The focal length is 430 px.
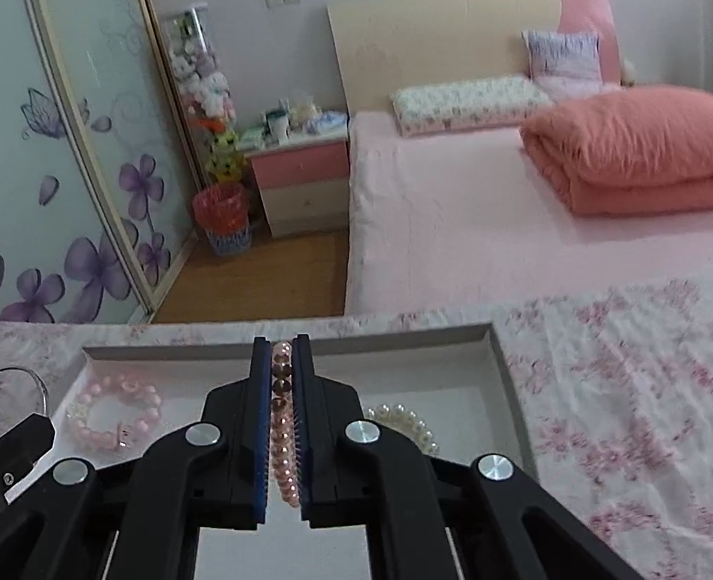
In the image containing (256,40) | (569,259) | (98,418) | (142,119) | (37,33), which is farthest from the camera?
(256,40)

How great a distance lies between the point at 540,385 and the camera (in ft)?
0.890

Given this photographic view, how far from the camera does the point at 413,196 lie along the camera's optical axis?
1.208m

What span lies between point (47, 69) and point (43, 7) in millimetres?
238

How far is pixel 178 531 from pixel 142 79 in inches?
82.92

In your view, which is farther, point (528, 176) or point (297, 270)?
point (297, 270)

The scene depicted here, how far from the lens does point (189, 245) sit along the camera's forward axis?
2.051 meters

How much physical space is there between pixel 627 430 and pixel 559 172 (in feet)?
3.487

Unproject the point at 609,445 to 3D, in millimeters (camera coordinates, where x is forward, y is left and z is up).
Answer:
(220, -160, -99)

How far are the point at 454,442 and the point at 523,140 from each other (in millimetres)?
1338

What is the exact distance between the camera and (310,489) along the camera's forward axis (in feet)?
0.228

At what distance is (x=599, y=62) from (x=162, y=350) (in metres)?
2.243

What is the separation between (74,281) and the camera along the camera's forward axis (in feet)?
4.008

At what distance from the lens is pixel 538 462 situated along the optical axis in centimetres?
22.6

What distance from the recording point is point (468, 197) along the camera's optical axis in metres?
1.161

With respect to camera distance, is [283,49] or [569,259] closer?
[569,259]

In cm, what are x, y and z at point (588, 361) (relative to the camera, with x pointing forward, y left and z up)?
(27.7, -17.1, -5.5)

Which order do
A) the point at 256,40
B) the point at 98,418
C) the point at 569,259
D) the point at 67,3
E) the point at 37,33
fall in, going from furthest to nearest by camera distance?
1. the point at 256,40
2. the point at 67,3
3. the point at 37,33
4. the point at 569,259
5. the point at 98,418

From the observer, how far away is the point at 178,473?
63 millimetres

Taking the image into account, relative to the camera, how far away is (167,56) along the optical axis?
1780 millimetres

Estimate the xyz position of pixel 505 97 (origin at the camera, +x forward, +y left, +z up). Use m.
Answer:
(1.565, -0.642, 0.760)

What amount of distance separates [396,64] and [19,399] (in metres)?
1.965

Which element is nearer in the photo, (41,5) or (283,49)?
(41,5)
